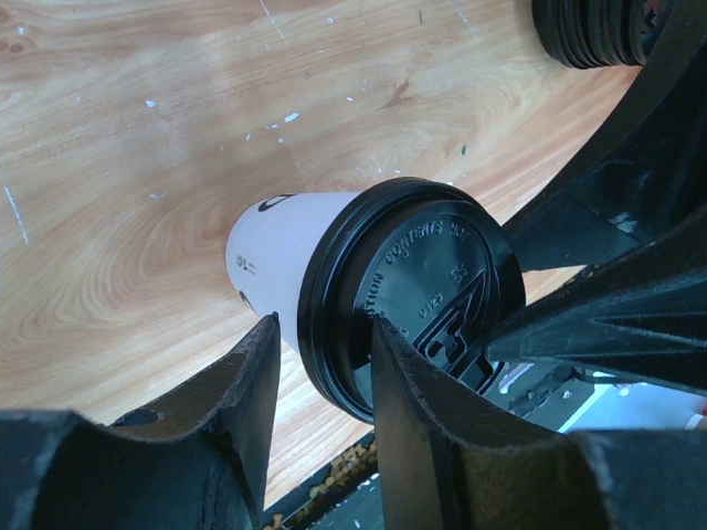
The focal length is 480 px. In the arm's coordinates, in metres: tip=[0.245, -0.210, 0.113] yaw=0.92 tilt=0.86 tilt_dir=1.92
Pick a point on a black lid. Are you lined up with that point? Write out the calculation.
Black lid: pixel (412, 264)
Spot straight below the gripper: (324, 325)
Gap right in the image ~ 0.026 m
Gap up in the image ~ 0.019 m
Image right, in the arm's axes = (cos(yaw), sin(yaw)) = (cos(0.92), sin(0.92)) = (0.606, 0.796)
Image up, in the arm's axes = (-sin(yaw), cos(yaw)) = (-0.796, 0.606)
Move = gap right * image right + gap up * image up = 0.026 * (0.606, 0.796) + 0.019 * (-0.796, 0.606) = (0.001, 0.032) m
New position = tip + move = (0.245, -0.210) + (0.001, 0.032) = (0.246, -0.178) m
Length of the move = sqrt(0.001**2 + 0.032**2) = 0.032 m
Lined up (within 0.02 m)? 0.032 >= 0.02, so no
